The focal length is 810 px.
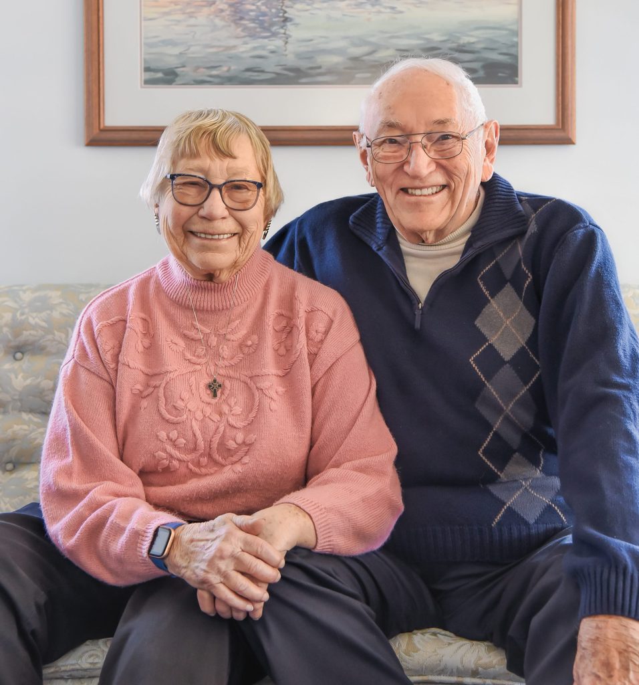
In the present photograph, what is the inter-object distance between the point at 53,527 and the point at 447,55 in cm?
157

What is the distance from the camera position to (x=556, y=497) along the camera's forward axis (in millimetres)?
1514

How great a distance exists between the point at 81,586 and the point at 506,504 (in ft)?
2.58

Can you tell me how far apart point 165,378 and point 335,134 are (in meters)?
0.98

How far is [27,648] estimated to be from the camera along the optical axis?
51.7 inches

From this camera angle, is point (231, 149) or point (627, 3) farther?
point (627, 3)

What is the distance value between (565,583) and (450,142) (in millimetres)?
848

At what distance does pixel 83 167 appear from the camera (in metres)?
2.21

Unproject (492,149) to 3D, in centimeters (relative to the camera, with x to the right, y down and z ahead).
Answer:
(36, -40, 169)

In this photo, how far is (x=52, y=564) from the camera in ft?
4.68

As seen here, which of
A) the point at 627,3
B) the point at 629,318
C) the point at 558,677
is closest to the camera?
the point at 558,677

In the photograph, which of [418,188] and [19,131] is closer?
[418,188]

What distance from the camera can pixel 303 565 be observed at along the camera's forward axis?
1.31 metres

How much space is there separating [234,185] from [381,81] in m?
0.38

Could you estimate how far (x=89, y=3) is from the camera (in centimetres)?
216

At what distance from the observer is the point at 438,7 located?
2.17 meters

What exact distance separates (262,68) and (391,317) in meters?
0.94

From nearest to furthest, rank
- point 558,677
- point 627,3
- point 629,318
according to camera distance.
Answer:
point 558,677 < point 629,318 < point 627,3

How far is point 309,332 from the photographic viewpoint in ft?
5.12

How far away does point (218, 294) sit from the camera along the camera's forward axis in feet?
5.16

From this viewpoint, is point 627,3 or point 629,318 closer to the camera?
point 629,318

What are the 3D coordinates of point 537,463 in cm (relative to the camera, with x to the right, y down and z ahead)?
(42, 23, 156)

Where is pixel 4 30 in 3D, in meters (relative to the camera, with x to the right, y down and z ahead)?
(-0.86, -0.85, 2.20)
